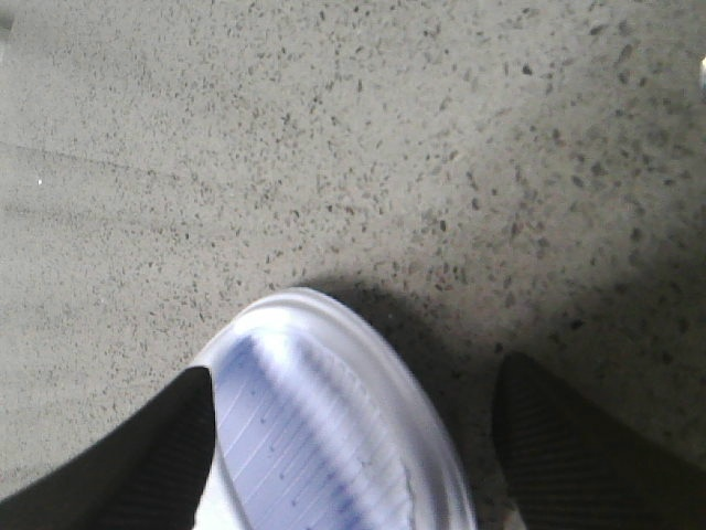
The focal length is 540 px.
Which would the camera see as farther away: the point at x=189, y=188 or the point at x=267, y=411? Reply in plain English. The point at x=189, y=188 is further.
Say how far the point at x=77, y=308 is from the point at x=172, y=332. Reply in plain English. Estimated: 9.8 cm.
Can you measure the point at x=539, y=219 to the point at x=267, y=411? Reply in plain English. Looks like 9.0 cm.
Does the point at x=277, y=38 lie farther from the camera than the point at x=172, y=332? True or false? false
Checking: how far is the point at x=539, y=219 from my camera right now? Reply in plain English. Looks like 12.6 cm.
